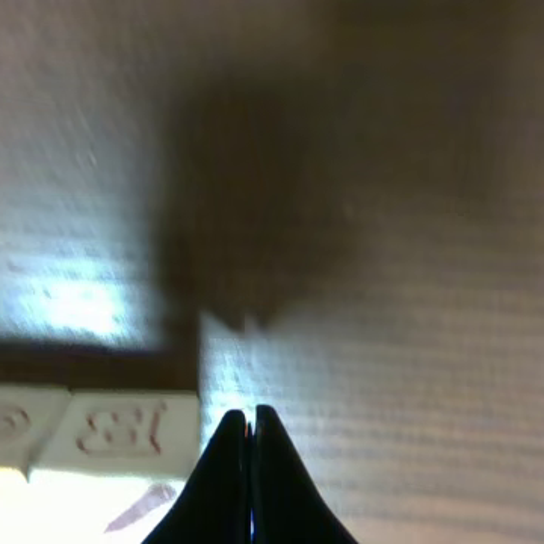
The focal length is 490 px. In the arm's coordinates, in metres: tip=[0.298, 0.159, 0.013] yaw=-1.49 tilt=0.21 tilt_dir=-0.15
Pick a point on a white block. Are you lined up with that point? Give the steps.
White block: at (115, 463)
Spot straight below the gripper: (235, 390)
Error right in the image ≈ -0.024 m
Error up in the image ≈ -0.005 m
Image right, in the arm's axes = (cos(yaw), sin(yaw)) = (cos(-1.49), sin(-1.49)) = (0.081, -0.997)
Image up, in the arm's axes = (-sin(yaw), cos(yaw)) = (0.997, 0.081)
Move = error right * image right + error up * image up = -0.024 * (0.081, -0.997) + (-0.005) * (0.997, 0.081) = (-0.007, 0.024) m
Target = tip + move = (0.298, 0.159) + (-0.007, 0.024) = (0.291, 0.183) m
Distance to move = sqrt((-0.007)^2 + 0.024^2) = 0.025 m
Lined up (within 0.02 m)? 0.025 >= 0.02, so no
